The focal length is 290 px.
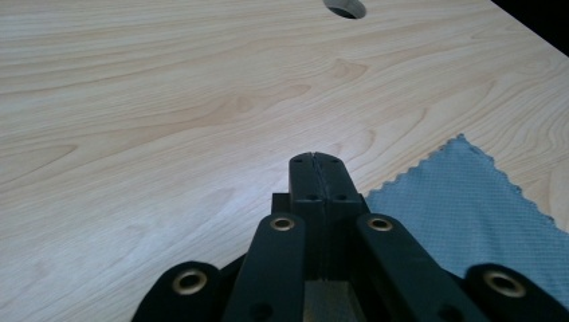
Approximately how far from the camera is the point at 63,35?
0.209 m

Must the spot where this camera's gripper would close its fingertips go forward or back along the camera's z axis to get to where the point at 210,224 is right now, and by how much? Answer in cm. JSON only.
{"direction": "forward", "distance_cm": 4.4}

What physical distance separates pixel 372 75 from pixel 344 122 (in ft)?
0.230

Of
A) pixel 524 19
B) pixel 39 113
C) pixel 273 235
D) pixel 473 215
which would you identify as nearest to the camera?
pixel 273 235

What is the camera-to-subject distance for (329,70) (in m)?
0.251

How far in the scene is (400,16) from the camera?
0.330 m

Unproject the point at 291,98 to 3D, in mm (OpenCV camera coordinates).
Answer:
(5, -48, 223)

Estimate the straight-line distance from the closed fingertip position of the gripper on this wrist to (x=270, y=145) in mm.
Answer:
85

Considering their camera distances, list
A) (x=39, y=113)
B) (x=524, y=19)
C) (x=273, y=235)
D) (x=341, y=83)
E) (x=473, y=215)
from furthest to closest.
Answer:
(x=524, y=19) > (x=341, y=83) > (x=473, y=215) > (x=39, y=113) > (x=273, y=235)

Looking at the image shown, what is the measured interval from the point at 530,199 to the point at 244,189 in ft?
0.702

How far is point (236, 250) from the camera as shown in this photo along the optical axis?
154 millimetres

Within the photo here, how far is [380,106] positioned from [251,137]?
113 millimetres

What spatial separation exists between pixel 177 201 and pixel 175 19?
168mm

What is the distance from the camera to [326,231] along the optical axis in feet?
0.267

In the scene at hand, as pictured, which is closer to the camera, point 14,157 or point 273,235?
point 273,235

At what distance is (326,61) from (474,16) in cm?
25.8

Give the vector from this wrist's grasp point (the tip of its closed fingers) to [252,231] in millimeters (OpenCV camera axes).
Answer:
(-27, 31, 48)

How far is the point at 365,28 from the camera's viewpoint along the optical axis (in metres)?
0.300

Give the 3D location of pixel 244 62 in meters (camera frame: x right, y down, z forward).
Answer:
(-0.032, -0.080, 0.234)

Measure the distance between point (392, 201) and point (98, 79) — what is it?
0.212m

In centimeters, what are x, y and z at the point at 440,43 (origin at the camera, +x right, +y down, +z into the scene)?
(17.1, -12.9, 31.6)

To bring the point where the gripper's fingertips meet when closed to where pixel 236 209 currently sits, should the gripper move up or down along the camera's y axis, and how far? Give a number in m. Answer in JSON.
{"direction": "down", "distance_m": 0.020}

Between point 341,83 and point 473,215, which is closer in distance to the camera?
point 473,215

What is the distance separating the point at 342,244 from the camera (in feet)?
0.268

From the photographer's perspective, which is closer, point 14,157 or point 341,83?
point 14,157

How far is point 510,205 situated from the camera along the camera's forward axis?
210mm

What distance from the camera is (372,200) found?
0.187 m
